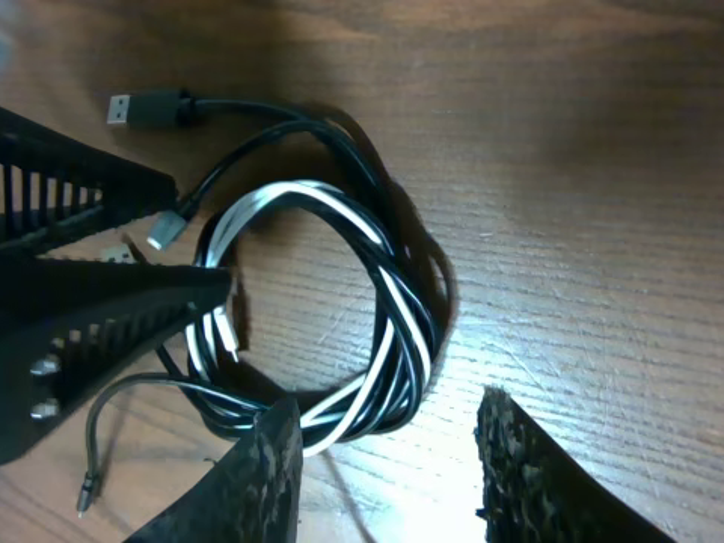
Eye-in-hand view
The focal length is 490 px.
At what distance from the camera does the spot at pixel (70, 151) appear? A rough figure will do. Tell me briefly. Depth: 16 cm.
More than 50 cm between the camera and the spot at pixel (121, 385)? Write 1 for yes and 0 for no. 0
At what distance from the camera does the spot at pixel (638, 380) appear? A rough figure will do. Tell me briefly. Estimated at 15 cm.
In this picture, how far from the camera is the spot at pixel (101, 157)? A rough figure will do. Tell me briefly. About 17 cm from the camera.
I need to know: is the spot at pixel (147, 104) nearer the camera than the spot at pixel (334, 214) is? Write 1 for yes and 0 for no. 0
